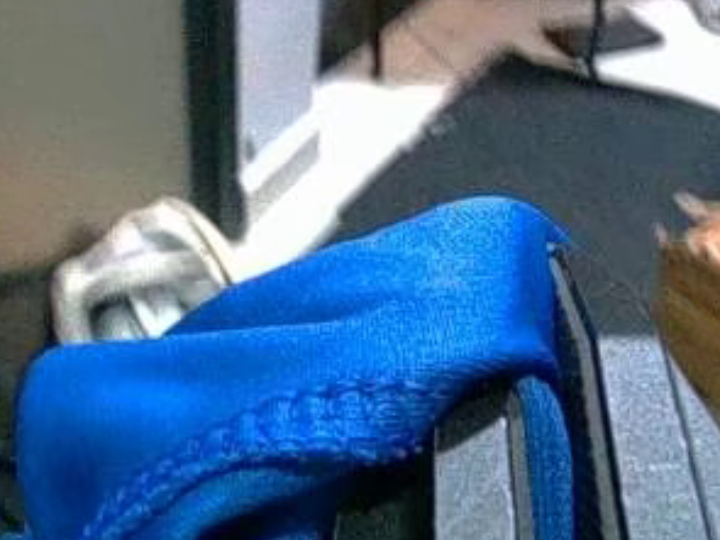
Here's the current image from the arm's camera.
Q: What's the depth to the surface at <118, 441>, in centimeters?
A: 8.9
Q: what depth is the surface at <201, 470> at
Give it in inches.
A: 3.1
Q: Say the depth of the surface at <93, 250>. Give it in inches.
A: 17.0
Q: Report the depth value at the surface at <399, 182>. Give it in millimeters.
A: 1512
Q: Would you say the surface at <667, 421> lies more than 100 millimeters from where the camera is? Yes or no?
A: no
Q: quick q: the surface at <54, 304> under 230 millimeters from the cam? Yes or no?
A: no
